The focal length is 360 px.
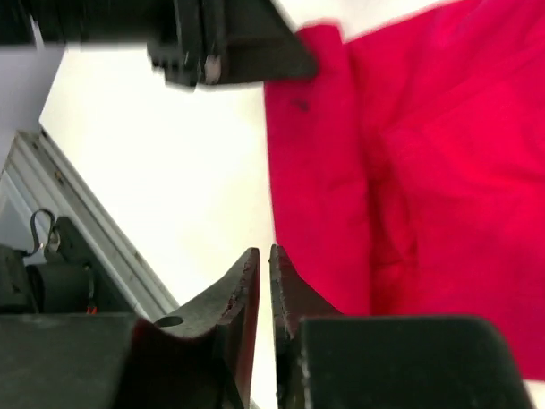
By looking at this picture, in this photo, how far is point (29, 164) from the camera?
0.522 metres

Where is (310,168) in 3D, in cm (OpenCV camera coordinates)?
(2.6, -2.4, 23.8)

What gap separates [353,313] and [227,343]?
6.67 inches

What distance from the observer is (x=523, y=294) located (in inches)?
7.58

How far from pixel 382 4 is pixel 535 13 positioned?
0.097 metres

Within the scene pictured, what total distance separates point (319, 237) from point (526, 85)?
0.485 ft

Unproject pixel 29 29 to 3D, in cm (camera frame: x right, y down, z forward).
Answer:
(-10.1, -7.3, 14.9)

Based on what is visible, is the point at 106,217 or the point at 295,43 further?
the point at 106,217

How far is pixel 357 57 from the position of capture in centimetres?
25.5

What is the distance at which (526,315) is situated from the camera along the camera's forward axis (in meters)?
0.191

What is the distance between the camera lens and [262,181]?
301mm

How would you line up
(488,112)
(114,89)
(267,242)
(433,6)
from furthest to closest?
(114,89), (267,242), (433,6), (488,112)

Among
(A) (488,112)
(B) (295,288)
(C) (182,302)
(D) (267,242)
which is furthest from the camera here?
(C) (182,302)

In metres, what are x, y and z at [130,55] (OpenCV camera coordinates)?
(-0.163, -0.170, 0.408)

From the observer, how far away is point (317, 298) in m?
0.090

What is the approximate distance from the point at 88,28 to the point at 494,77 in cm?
21.6

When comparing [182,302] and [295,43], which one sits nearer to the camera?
[295,43]

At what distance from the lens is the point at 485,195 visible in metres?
0.207

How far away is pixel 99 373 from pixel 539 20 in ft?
0.844

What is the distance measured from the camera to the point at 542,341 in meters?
0.186

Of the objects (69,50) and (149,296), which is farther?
(69,50)

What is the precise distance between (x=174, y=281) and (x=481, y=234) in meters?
0.269

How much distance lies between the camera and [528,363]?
0.189 metres
